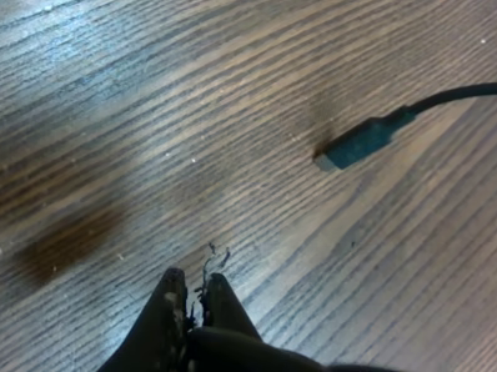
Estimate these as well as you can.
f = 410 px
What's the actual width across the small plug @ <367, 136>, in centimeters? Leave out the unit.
1.3
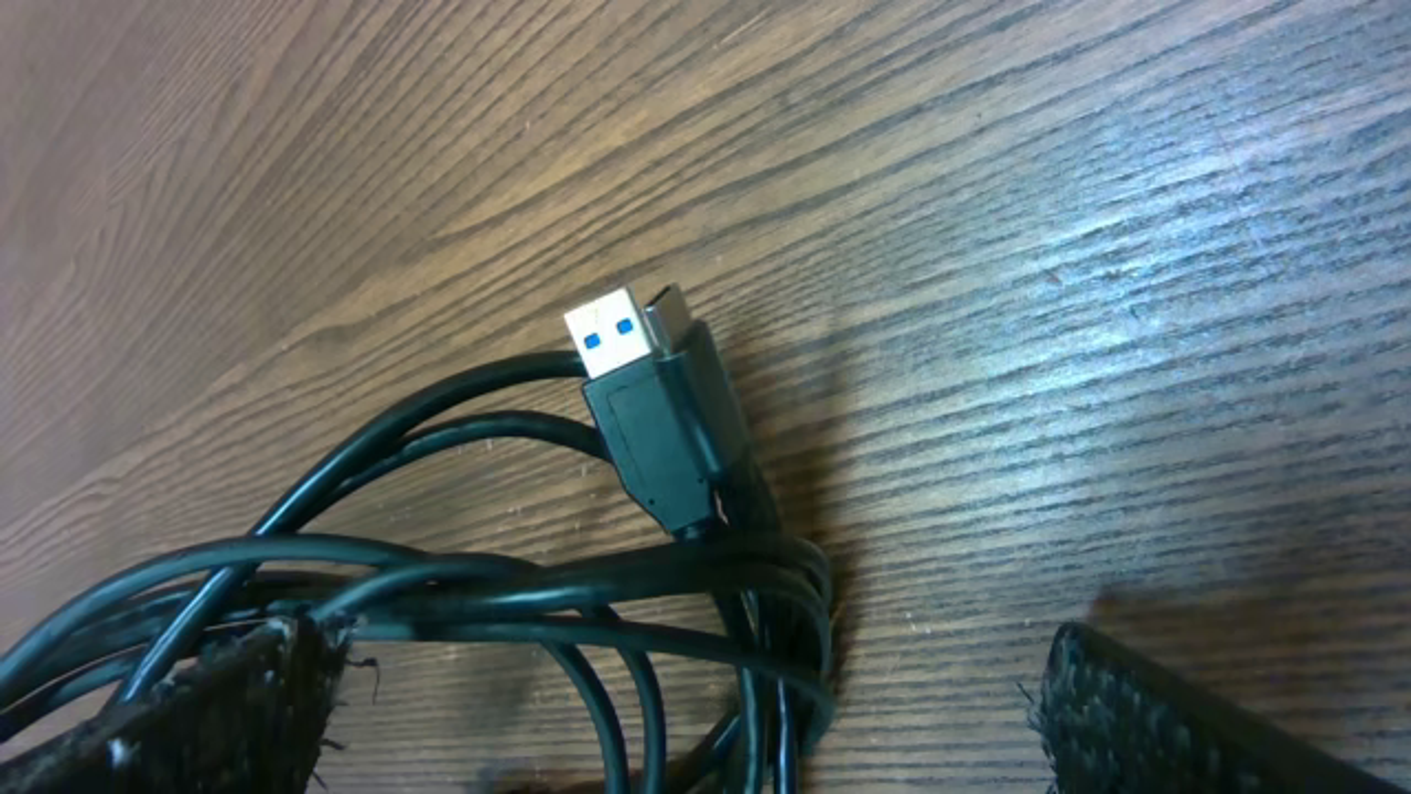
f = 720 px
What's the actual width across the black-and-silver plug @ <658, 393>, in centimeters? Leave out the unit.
2.1
